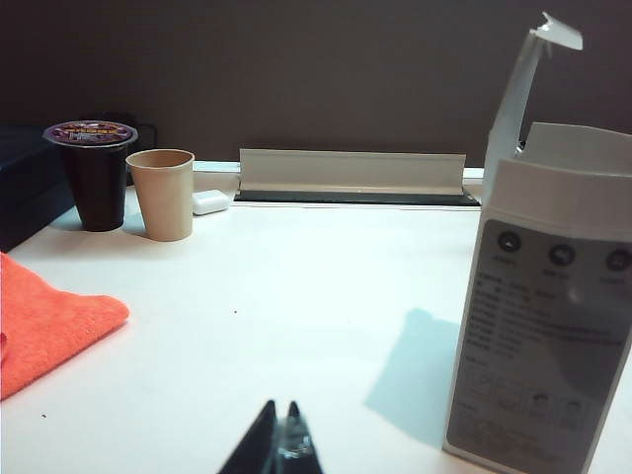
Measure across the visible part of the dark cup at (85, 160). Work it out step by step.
True size ≈ 10.7 cm
Endpoints: (78, 211), (92, 122)
Apparent size = √((92 − 78)² + (211 − 122)²) = 90 px
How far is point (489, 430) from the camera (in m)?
0.26
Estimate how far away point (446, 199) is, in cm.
70.0
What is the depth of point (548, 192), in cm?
19.5
